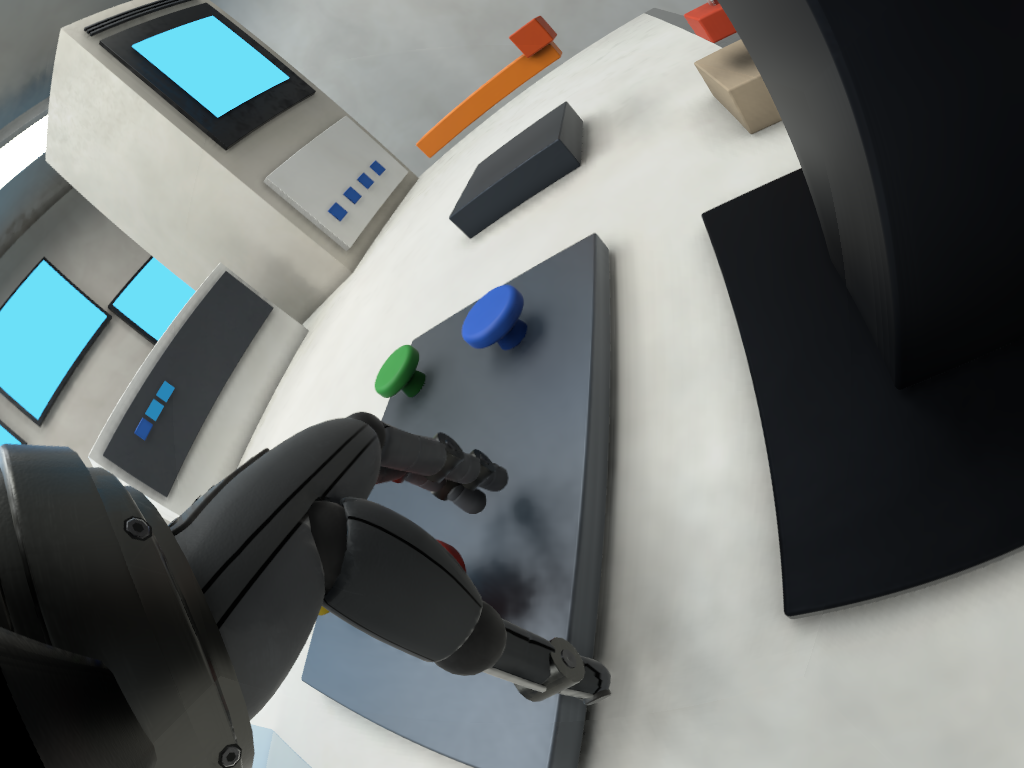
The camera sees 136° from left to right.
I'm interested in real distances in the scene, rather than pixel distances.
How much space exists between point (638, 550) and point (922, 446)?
108mm

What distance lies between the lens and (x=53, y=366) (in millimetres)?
1683

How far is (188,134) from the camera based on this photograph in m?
0.776

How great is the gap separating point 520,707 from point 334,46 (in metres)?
2.894

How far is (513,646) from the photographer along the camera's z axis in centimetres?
8.8

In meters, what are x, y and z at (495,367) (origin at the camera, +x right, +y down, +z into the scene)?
(-0.010, -0.010, 0.262)

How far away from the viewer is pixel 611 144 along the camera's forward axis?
1.320 feet

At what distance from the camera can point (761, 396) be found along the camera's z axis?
5.43 inches

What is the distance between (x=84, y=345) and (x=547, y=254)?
3.321 m

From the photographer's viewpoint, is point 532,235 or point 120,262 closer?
point 532,235

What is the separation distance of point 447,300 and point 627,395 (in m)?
0.286

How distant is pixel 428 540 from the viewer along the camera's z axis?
0.081 m

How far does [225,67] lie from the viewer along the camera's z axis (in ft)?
2.836

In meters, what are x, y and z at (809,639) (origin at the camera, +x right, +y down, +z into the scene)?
(0.088, 0.076, 0.091)

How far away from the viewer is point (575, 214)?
1.168 ft

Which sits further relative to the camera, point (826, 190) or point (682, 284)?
point (682, 284)

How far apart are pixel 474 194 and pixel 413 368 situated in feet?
0.922

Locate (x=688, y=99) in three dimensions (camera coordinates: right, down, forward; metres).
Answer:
(0.180, -0.290, 0.349)

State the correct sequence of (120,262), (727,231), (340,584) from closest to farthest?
(340,584) < (727,231) < (120,262)

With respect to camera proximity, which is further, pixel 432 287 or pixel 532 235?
pixel 432 287

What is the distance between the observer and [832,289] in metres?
0.135

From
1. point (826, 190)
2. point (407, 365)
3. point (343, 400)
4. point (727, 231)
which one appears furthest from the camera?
point (343, 400)

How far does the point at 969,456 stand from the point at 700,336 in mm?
131
